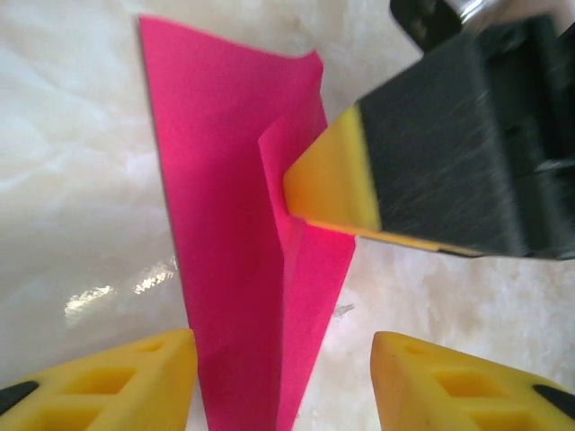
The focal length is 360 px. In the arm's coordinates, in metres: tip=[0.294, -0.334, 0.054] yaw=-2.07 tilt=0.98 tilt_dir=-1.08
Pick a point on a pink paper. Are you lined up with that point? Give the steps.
Pink paper: at (238, 111)
Where the gripper would land, going straight down: (213, 343)
Error right in the picture ≈ 0.005 m
Error up in the picture ≈ 0.094 m
Picture right, in the arm's axes = (cos(yaw), sin(yaw)) = (cos(-2.07), sin(-2.07)) = (-0.479, -0.878)
Picture up, in the arm's axes = (-sin(yaw), cos(yaw)) = (0.878, -0.479)
Move = error right × picture right + error up × picture up = 0.005 × (-0.479, -0.878) + 0.094 × (0.878, -0.479) = (0.080, -0.049) m
Target = tip + move = (0.294, -0.334) + (0.080, -0.049) = (0.374, -0.383) m
Length of the move = √(0.080² + (-0.049)²) = 0.094 m
Lined up (within 0.02 m)? 0.094 ≥ 0.02, so no
